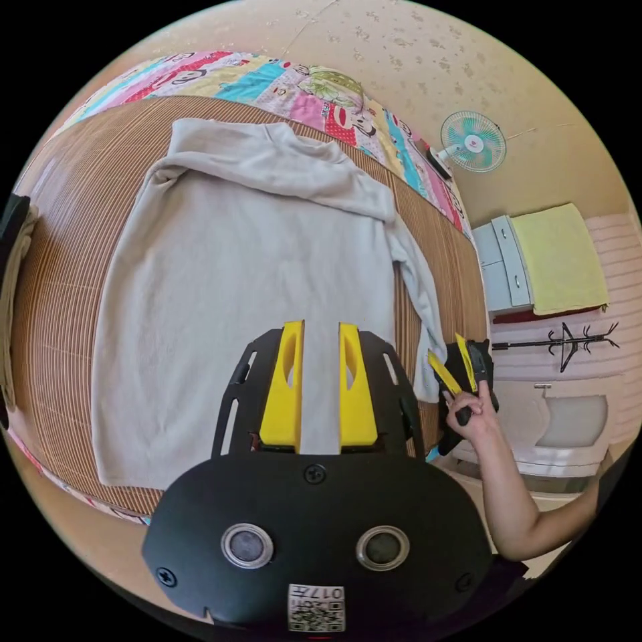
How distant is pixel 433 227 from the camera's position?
21.58 inches

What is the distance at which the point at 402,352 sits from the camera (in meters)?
0.376

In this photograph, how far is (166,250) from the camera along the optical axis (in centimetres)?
18.5

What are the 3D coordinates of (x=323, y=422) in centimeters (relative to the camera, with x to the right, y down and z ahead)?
(-0.3, 15.0, 27.0)

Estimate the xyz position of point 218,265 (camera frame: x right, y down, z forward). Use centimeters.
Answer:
(-14.4, -8.1, 22.1)

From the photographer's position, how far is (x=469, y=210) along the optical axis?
1321 millimetres

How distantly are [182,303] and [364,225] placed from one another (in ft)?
1.182

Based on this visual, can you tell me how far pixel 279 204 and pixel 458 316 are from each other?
64.0 centimetres

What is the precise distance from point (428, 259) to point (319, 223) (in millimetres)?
371

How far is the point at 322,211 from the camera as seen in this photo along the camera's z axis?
0.314m

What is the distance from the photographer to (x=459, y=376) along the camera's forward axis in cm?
42.6

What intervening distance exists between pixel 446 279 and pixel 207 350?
2.209 ft

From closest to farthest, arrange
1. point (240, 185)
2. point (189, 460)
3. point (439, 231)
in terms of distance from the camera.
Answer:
point (189, 460)
point (240, 185)
point (439, 231)

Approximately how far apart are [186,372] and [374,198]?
1.611 feet

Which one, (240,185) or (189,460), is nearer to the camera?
(189,460)

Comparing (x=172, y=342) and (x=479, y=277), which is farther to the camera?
(x=479, y=277)

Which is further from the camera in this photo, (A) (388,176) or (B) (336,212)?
(A) (388,176)

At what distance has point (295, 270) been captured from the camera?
276mm

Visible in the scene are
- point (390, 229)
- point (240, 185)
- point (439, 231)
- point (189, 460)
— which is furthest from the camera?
point (439, 231)

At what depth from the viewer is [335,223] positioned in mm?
325

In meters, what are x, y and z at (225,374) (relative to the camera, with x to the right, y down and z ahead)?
(-0.126, 0.061, 0.214)

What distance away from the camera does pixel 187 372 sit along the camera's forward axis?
190 mm

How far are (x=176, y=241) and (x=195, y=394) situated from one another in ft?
0.675
